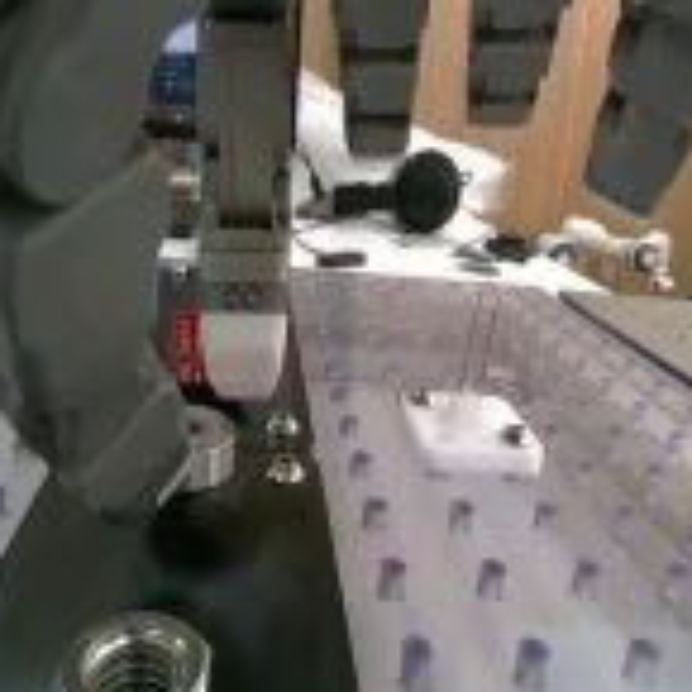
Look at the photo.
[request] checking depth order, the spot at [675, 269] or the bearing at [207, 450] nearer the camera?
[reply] The bearing at [207, 450].
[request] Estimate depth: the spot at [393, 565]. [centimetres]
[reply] Approximately 15.1 centimetres.
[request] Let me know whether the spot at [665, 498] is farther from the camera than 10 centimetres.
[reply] Yes.
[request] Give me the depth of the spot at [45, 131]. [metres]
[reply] Approximately 0.071 metres.
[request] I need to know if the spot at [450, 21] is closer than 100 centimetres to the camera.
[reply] No.
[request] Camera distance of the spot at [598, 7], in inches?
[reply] Approximately 99.7 inches.
